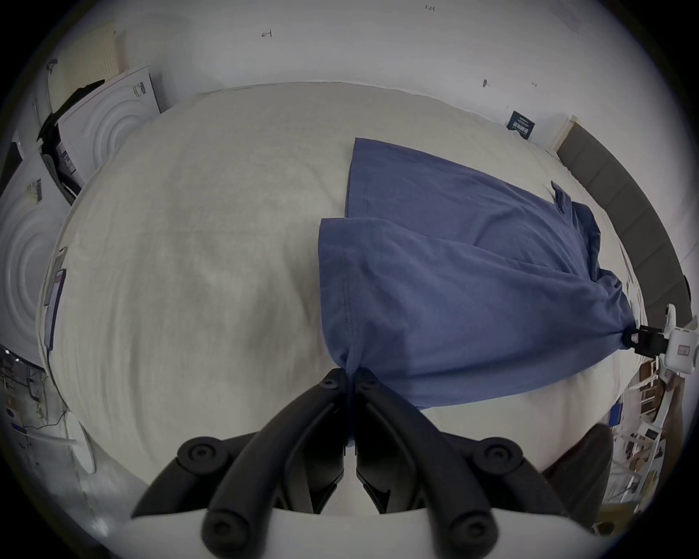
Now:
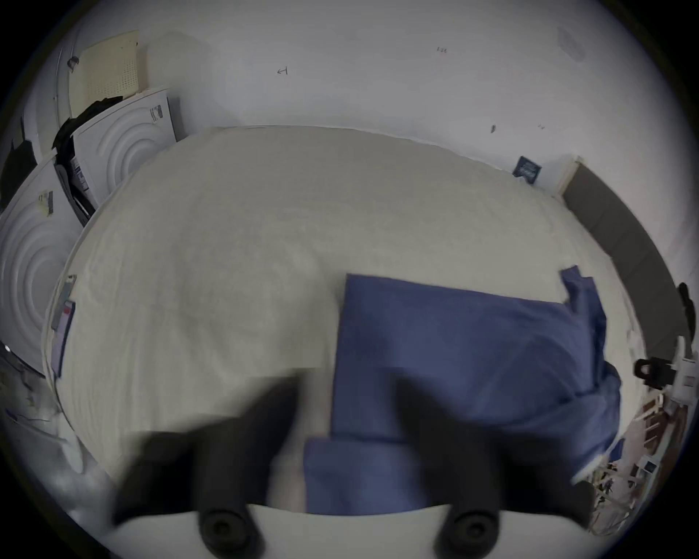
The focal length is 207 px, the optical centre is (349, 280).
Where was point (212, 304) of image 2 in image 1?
[204, 217]
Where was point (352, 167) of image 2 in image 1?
[344, 107]
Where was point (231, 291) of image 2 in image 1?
[224, 202]
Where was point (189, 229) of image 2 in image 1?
[183, 166]
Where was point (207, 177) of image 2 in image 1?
[200, 127]
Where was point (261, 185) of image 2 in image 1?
[255, 124]
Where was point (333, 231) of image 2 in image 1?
[326, 149]
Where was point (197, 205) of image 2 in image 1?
[190, 148]
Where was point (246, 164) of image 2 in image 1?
[239, 112]
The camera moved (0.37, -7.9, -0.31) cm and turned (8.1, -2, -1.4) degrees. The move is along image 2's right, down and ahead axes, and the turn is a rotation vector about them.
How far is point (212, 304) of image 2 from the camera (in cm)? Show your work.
Same point in image 1: (204, 217)
Lens distortion: too large to triangulate
Estimated depth: about 21.6 cm
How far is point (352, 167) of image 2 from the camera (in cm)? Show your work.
Same point in image 1: (344, 107)
Lens distortion: too large to triangulate
Estimated depth: about 38.7 cm
